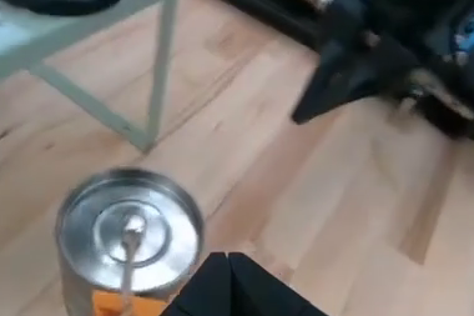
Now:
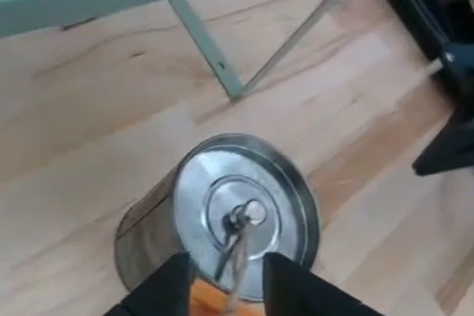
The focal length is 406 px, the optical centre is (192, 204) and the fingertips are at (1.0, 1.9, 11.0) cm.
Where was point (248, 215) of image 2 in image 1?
[129, 228]
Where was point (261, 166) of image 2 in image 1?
[132, 186]
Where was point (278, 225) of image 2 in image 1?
[164, 224]
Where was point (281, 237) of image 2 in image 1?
[171, 233]
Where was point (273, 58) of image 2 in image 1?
[154, 98]
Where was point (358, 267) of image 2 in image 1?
[310, 248]
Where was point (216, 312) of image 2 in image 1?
[117, 311]
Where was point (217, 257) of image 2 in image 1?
[118, 269]
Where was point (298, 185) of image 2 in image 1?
[165, 183]
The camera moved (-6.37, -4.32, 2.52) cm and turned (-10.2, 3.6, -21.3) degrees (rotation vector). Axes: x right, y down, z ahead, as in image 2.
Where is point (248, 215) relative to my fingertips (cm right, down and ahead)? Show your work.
In image 1: (129, 228)
Lens distortion: small
Corrected for the turn = (129, 228) rotated by (10.2, -3.6, 21.3) degrees = (111, 127)
Parallax in x = 111 - 248 = -137 px
Pixels from centre = 111 - 192 = -81 px
Depth = (focal length × move right - pixels from centre × move ahead) / parallax = (406 × (-6.37) - (-81) × 2.52) / (-137) = (-2586.22 - (-204.12)) / (-137) = -2382.1 / (-137) = 17.4 cm
Right of the camera = (x - centre x) × depth / focal length = (248 - 192) × 17.4 / 406 = 2.4 cm
Down from the camera = (y - centre y) × depth / focal length = (215 - 204) × 17.4 / 406 = 0.5 cm
Offset = (right, down, depth) - fingertips = (2.4, 0.5, 17.4) - (1.0, 1.9, 11.0) = (1.4, -1.4, 6.4) cm
Between the fingers? no
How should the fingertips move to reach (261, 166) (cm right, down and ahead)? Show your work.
In image 1: (132, 186)
Lens distortion: small
Corrected for the turn = (132, 186) rotated by (10.2, -3.6, 21.3) degrees = (129, 87)
Parallax in x = 129 - 261 = -132 px
Pixels from centre = 129 - 192 = -63 px
Depth = (focal length × move right - pixels from centre × move ahead) / parallax = (406 × (-6.37) - (-63) × 2.52) / (-132) = (-2586.22 - (-158.76)) / (-132) = -2427.46 / (-132) = 18.4 cm
Right of the camera = (x - centre x) × depth / focal length = (261 - 192) × 18.4 / 406 = 3.1 cm
Down from the camera = (y - centre y) × depth / focal length = (166 - 204) × 18.4 / 406 = -1.7 cm
Offset = (right, down, depth) - fingertips = (3.1, -1.7, 18.4) - (1.0, 1.9, 11.0) = (2.1, -3.6, 7.4) cm
Between the fingers? no
